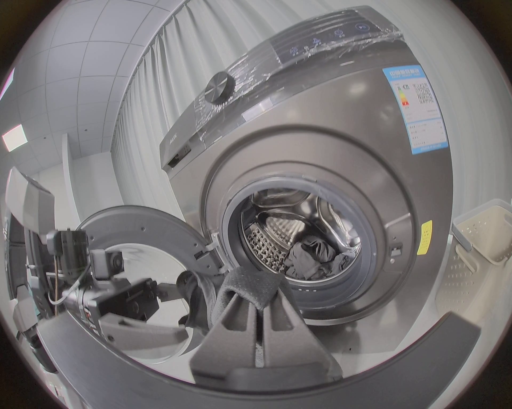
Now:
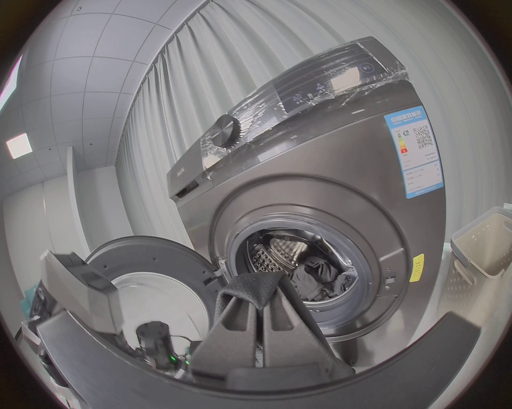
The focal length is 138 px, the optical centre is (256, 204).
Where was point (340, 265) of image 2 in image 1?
[338, 246]
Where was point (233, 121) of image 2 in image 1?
[227, 77]
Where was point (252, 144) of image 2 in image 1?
[247, 97]
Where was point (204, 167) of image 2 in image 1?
[197, 129]
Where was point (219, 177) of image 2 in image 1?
[212, 137]
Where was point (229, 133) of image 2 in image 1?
[222, 88]
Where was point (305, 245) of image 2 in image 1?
[302, 224]
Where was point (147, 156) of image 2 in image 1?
[143, 138]
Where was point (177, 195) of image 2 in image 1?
[169, 164]
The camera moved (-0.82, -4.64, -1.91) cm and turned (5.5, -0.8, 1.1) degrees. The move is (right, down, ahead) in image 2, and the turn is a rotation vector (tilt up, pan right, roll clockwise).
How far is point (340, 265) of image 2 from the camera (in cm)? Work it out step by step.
In image 1: (338, 246)
Lens distortion: too large to triangulate
Depth by eye ≈ 47.5 cm
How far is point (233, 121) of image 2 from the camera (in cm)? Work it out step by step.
In image 1: (227, 77)
Lens distortion: too large to triangulate
Depth by eye ≈ 20.9 cm
